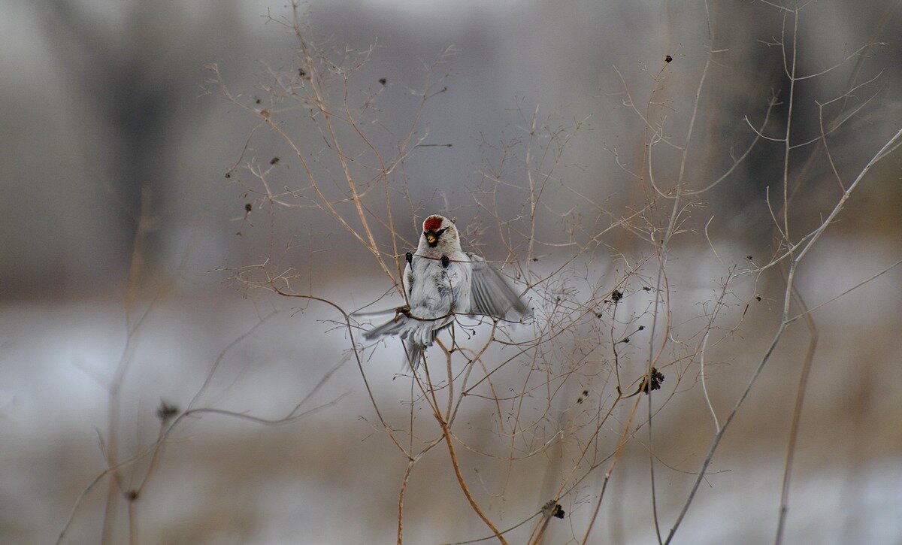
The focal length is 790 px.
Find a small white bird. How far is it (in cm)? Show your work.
Position in the image: (445, 289)
Opposite edges: (365, 338), (481, 257)
Size in the image = sqrt((481 - 365)^2 + (338 - 257)^2) = 141 px
Actual size: about 9.0 cm
Depth = focal length * actual size / size in the image = 790 * 9.0 / 141 = 50.4 cm
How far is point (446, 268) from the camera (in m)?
0.50
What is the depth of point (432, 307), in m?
0.50
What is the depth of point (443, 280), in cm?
50.4
